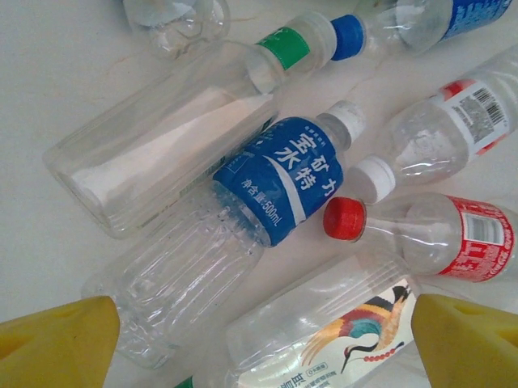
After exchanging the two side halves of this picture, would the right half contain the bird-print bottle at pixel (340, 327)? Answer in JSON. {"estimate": "no"}
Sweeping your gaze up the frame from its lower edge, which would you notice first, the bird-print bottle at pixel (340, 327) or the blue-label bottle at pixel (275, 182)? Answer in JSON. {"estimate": "the bird-print bottle"}
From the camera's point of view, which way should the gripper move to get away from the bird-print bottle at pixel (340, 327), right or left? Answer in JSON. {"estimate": "left"}
